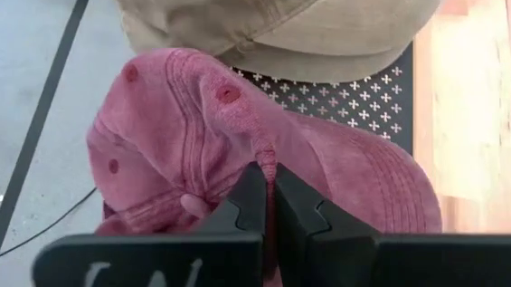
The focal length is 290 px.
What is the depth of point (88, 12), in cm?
154.0
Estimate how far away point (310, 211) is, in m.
0.07
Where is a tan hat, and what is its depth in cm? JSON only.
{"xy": [314, 21], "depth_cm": 19.6}
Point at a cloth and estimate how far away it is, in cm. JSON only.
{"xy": [189, 123], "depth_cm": 13.1}
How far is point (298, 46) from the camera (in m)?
0.21
